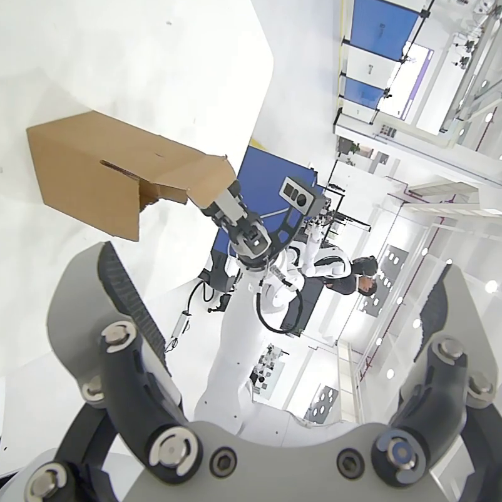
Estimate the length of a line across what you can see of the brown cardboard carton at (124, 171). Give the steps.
Actual size ≈ 10.8 cm
Opposite edges: (104, 231), (139, 129)
Apparent size = √((139 - 104)² + (231 - 129)²) = 108 px
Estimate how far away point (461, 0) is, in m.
6.090
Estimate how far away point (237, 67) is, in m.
0.566
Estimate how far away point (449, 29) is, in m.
6.320
